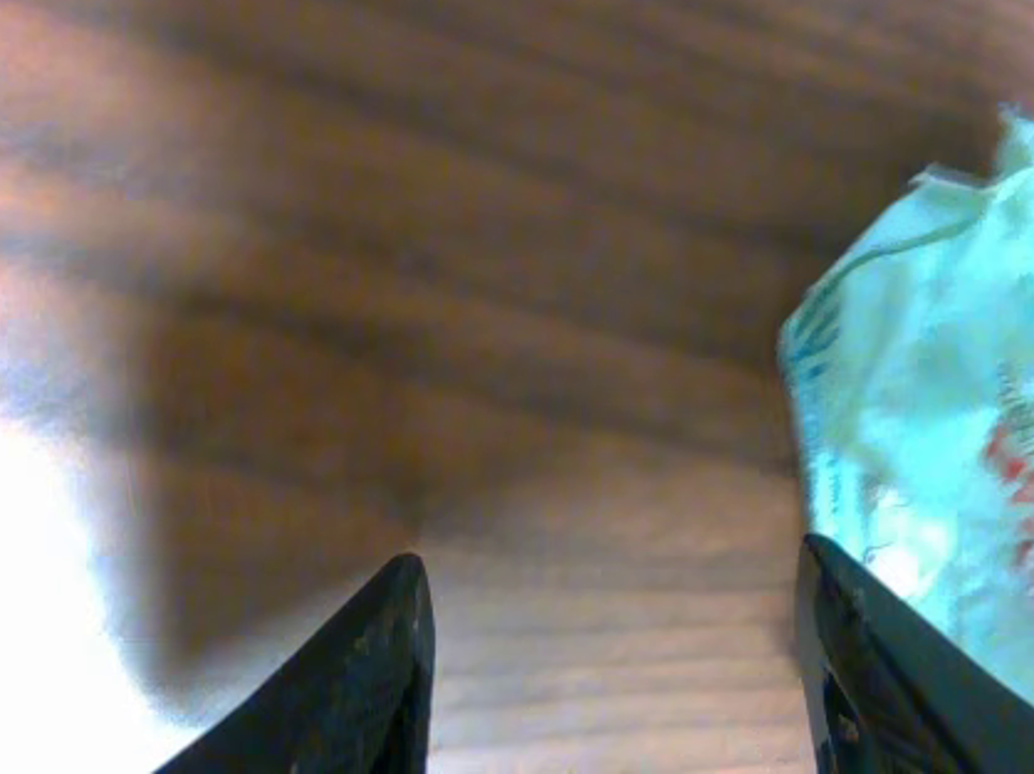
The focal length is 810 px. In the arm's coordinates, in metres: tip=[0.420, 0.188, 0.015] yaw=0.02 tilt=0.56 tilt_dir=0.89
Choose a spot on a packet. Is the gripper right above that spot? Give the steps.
Packet: at (993, 406)
Spot straight below the gripper: (537, 567)
Offset right in the image ≈ 0.067 m
Offset up in the image ≈ 0.023 m
Image right, in the arm's axes = (cos(yaw), sin(yaw)) = (cos(0.02), sin(0.02)) = (1.000, 0.020)
Image up, in the arm's axes = (-sin(yaw), cos(yaw)) = (-0.020, 1.000)
Move = offset right × image right + offset up × image up = 0.067 × (1.000, 0.020) + 0.023 × (-0.020, 1.000) = (0.067, 0.024) m
New position = tip + move = (0.420, 0.188) + (0.067, 0.024) = (0.487, 0.212) m
Length of the move = √(0.067² + 0.024²) = 0.071 m
Lined up (within 0.02 m)? 0.071 ≥ 0.02, so no
